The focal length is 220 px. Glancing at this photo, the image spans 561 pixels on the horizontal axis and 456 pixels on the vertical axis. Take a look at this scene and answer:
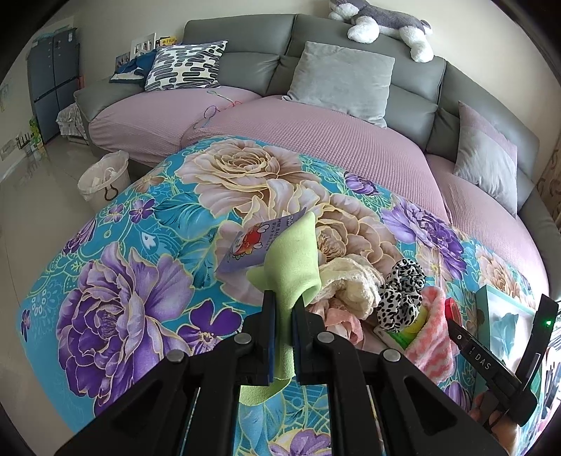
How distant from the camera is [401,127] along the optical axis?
2.363 ft

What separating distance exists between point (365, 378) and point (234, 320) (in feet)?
0.54

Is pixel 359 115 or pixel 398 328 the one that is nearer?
pixel 398 328

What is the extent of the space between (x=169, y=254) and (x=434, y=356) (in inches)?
12.97

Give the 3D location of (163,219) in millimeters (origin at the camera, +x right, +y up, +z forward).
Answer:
(-157, 31, 263)

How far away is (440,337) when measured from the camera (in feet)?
0.53

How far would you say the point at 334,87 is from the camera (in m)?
0.64

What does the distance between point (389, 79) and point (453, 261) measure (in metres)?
0.79

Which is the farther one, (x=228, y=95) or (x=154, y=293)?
(x=228, y=95)

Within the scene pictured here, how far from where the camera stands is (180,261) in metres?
0.24

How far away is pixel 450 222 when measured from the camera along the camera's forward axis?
0.44m

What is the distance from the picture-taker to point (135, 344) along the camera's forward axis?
0.541ft

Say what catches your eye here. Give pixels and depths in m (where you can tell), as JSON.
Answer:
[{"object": "light green cloth", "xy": [291, 259], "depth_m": 0.114}, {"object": "printed card", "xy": [241, 252]}, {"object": "waste bin", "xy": [102, 177], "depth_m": 0.620}, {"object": "floral blanket", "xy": [123, 263], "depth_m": 0.214}, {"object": "scrunchie", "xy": [404, 287], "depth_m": 0.202}, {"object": "towel", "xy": [434, 326], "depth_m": 0.168}]

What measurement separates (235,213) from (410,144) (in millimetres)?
731

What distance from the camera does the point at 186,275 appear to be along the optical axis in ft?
0.75

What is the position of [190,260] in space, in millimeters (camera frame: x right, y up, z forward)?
(-106, -22, 240)

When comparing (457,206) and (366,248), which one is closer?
(366,248)

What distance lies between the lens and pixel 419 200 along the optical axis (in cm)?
42.4
